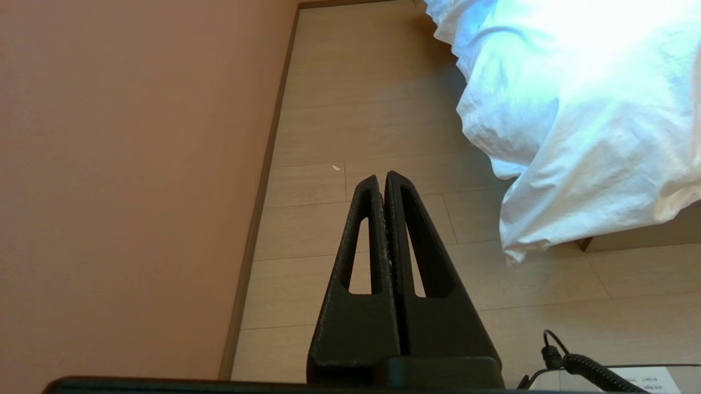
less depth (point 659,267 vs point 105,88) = Point 105,88
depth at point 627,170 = 523 mm
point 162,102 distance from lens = 611 mm
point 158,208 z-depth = 573 mm
